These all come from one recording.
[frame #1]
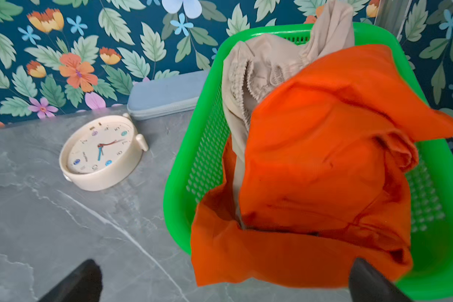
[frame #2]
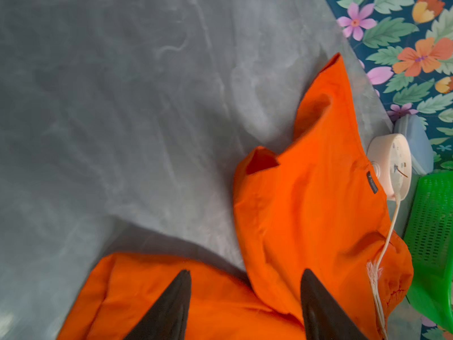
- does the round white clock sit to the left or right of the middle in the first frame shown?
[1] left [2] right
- [1]
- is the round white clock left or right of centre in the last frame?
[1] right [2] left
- [1]
